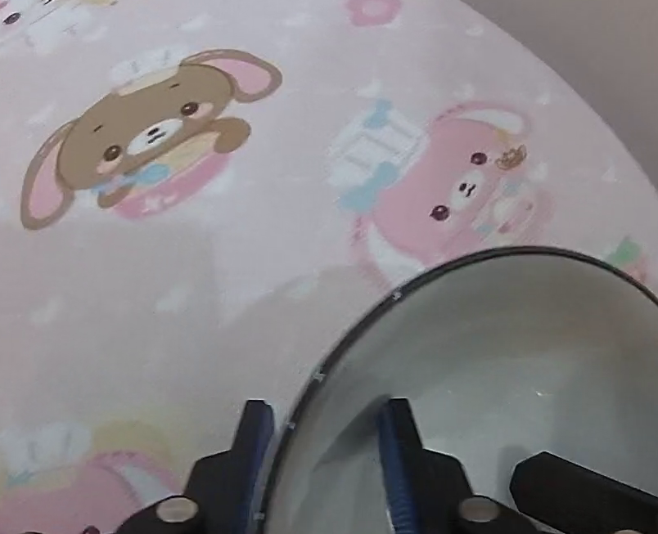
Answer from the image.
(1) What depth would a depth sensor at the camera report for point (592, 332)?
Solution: 113 millimetres
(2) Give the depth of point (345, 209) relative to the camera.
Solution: 159 millimetres
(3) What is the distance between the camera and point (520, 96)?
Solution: 190 millimetres
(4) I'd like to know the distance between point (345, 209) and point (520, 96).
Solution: 96 millimetres
